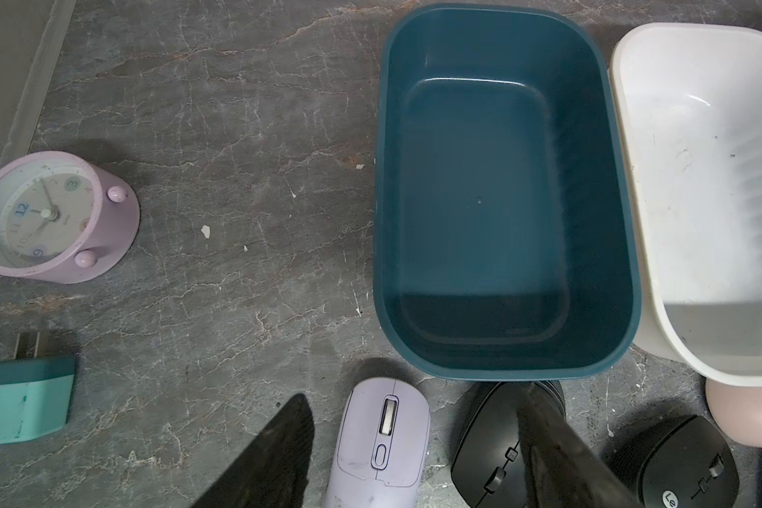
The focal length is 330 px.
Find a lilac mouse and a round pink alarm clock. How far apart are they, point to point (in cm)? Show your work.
Lilac mouse: at (370, 501), depth ~ 19.2 cm
Round pink alarm clock: at (53, 216), depth ~ 22.9 cm
Offset in the image plane ~ 27.6 cm
Depth offset = 22.9 - 19.2 = 3.7 cm
Total distance = sqrt(offset in the image plane**2 + depth offset**2) = sqrt(27.6**2 + 3.7**2) = 27.8 cm
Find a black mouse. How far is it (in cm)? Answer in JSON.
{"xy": [487, 470], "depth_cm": 21.0}
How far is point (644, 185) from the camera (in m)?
0.289
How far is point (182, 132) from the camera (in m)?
0.278
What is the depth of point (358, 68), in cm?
30.3
